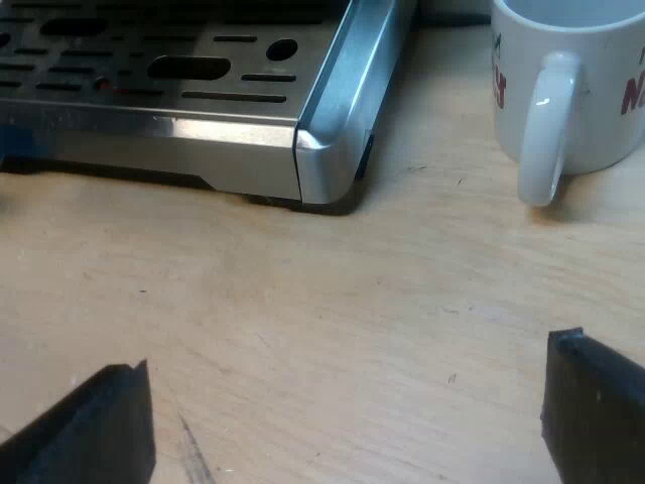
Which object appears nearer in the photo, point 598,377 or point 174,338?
point 598,377

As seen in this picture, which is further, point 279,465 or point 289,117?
point 289,117

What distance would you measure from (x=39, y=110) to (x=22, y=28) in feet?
0.32

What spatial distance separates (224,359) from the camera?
321 mm

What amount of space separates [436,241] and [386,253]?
0.03m

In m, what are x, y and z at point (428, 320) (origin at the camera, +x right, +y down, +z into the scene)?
(0.049, 0.034, 0.308)

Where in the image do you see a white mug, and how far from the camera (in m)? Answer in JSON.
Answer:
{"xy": [564, 91], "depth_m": 0.263}

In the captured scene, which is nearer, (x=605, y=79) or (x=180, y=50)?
(x=605, y=79)

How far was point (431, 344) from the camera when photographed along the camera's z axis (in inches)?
11.84

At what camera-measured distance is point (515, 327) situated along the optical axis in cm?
29.6

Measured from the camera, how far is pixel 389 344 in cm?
30.6

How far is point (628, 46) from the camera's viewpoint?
10.43 inches

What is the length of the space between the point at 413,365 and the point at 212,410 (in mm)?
102

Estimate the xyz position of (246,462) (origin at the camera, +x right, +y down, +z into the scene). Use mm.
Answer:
(-40, 97, 288)

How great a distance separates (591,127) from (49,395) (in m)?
0.31

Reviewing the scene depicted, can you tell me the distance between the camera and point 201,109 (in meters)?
0.35

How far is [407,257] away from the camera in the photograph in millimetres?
331

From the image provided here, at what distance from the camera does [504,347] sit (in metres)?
0.29
